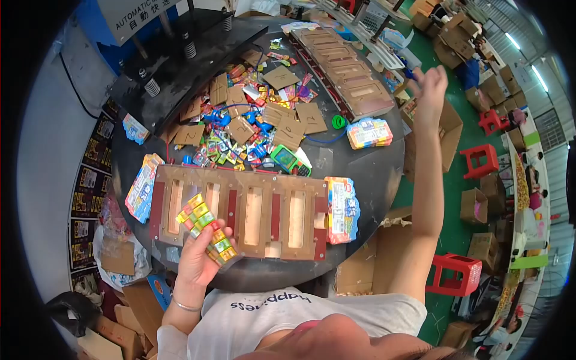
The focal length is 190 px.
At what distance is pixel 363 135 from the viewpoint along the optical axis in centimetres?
49.2

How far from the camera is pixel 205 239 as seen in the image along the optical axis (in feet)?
0.844

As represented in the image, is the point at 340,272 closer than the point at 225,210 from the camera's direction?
No

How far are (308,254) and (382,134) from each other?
0.397 metres

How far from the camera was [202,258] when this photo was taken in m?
0.259

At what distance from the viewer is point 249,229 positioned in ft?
1.273

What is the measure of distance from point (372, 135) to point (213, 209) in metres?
0.468

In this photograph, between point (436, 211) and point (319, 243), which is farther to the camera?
point (319, 243)

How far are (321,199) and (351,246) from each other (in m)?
0.168

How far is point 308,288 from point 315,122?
0.555 meters

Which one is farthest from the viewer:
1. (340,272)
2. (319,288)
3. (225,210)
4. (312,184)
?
(340,272)

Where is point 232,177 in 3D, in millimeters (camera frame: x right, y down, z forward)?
(-147, -8, 380)

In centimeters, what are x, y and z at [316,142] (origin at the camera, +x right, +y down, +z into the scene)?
(4.3, -10.5, 49.2)

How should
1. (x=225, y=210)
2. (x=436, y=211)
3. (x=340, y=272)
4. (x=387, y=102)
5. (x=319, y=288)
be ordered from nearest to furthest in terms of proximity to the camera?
(x=436, y=211) < (x=225, y=210) < (x=387, y=102) < (x=319, y=288) < (x=340, y=272)

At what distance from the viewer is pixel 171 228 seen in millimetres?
339

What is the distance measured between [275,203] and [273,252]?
11.3cm

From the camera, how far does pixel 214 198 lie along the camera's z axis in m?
0.388

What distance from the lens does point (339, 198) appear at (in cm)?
44.2

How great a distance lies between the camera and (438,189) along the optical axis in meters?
0.275

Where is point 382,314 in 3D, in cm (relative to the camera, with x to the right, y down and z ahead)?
(12.0, 19.6, 20.1)

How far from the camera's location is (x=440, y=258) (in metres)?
1.296

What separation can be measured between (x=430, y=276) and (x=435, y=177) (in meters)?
1.668

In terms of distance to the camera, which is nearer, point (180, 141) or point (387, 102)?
point (180, 141)
